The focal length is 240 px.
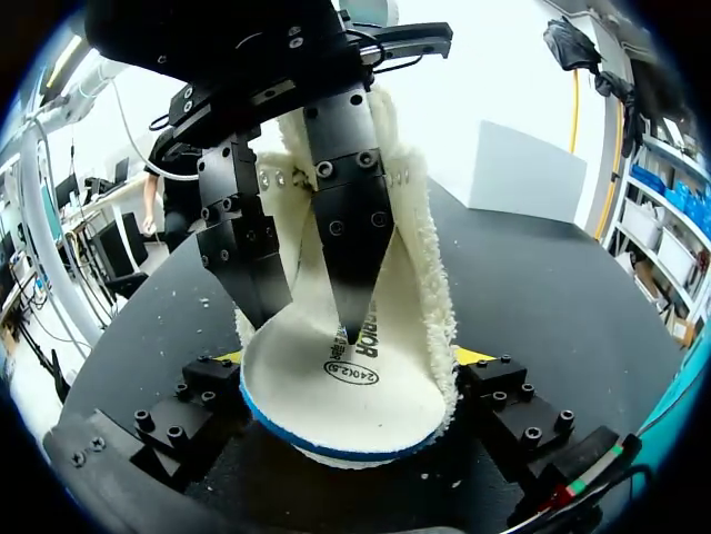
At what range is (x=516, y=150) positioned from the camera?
0.879 feet

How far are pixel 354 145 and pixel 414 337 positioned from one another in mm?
73

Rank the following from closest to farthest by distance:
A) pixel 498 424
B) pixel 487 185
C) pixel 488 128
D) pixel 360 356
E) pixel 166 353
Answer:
pixel 498 424 → pixel 360 356 → pixel 166 353 → pixel 488 128 → pixel 487 185

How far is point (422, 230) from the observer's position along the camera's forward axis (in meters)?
0.084

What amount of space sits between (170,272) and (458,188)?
420 mm

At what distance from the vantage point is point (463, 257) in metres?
0.209

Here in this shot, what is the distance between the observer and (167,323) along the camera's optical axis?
129mm

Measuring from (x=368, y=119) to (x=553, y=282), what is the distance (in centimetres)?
23.5

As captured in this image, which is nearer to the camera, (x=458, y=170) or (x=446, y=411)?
(x=446, y=411)

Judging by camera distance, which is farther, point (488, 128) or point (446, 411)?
point (488, 128)

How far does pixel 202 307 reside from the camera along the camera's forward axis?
0.146m

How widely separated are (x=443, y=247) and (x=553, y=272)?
136 millimetres

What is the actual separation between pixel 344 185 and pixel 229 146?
0.054 m

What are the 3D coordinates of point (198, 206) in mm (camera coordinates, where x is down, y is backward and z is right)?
(-341, -1145, -937)

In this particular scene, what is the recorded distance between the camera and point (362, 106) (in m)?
0.066

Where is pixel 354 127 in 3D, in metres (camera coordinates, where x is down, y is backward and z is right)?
(-0.044, -0.067, 0.000)

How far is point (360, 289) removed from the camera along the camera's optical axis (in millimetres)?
77

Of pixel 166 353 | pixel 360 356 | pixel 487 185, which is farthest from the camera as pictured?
pixel 487 185

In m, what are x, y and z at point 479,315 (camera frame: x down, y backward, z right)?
(0.036, -0.146, 0.088)

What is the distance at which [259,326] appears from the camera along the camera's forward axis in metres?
0.085

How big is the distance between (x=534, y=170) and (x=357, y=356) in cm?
40.6

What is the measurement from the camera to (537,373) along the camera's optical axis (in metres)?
0.101

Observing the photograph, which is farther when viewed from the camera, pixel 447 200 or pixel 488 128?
pixel 447 200
